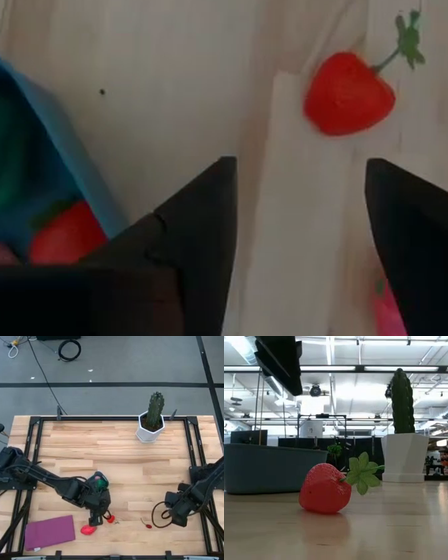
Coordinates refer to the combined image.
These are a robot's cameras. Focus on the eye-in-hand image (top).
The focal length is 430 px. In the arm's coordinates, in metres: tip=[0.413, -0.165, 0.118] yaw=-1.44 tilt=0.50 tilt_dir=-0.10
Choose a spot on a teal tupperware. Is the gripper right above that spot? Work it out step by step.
Teal tupperware: at (84, 179)
Going straight down, the gripper lands at: (254, 174)
Gap right in the image ≈ -0.073 m
Gap up in the image ≈ -0.002 m
Image right, in the arm's axes = (cos(yaw), sin(yaw)) = (cos(-1.44), sin(-1.44)) = (0.130, -0.991)
Image up, in the arm's axes = (-sin(yaw), cos(yaw)) = (0.991, 0.130)
Move = gap right · image right + gap up · image up = -0.073 · (0.130, -0.991) + (-0.002) · (0.991, 0.130) = (-0.011, 0.072) m
Goal = tip + move = (0.413, -0.165) + (-0.011, 0.072) = (0.402, -0.093) m
Distance to move = √((-0.011)² + 0.072²) = 0.073 m
Lined up (within 0.02 m)? 0.073 ≥ 0.02, so no
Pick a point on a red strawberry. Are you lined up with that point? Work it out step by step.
Red strawberry: at (348, 92)
Going straight down, the gripper lands at: (254, 174)
Gap right in the image ≈ 0.040 m
Gap up in the image ≈ 0.038 m
Image right, in the arm's axes = (cos(yaw), sin(yaw)) = (cos(-1.44), sin(-1.44)) = (0.130, -0.991)
Image up, in the arm's axes = (-sin(yaw), cos(yaw)) = (0.991, 0.130)
Move = gap right · image right + gap up · image up = 0.040 · (0.130, -0.991) + 0.038 · (0.991, 0.130) = (0.043, -0.035) m
Goal = tip + move = (0.413, -0.165) + (0.043, -0.035) = (0.456, -0.200) m
Distance to move = √(0.043² + (-0.035)²) = 0.055 m
Lined up (within 0.02 m)? 0.055 ≥ 0.02, so no
